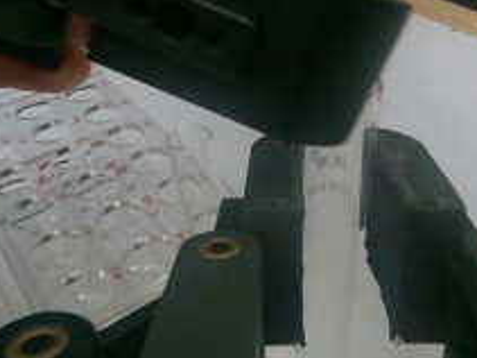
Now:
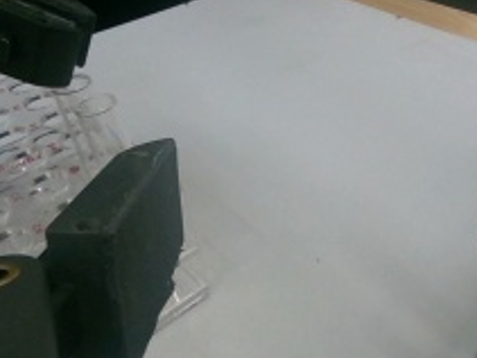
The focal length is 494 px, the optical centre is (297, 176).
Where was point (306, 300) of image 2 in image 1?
[385, 349]
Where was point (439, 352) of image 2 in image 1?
out of view
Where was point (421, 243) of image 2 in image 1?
out of view
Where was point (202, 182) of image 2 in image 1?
hidden
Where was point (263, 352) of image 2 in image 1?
out of view
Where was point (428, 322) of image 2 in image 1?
out of view
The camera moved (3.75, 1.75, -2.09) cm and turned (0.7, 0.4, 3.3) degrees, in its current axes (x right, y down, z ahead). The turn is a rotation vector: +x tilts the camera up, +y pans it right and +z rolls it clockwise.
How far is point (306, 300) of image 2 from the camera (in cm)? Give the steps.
In image 1: (385, 349)
Lens distortion: small
Without the rotation = (385, 349) rotated by (-0.7, -0.4, -3.3) degrees = (392, 350)
Shift in x = 392 - 306 = 86 px
Pixels from centre = 392 - 297 = 95 px
Depth = (focal length * move right - pixels from centre * move ahead) / shift = (494 * 3.75 - 95 * (-2.09)) / 86 = (1852.5 - (-198.55)) / 86 = 2051.05 / 86 = 23.8 cm
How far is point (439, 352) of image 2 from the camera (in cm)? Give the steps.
In image 1: out of view, so can't triangulate
Depth: about 21.2 cm
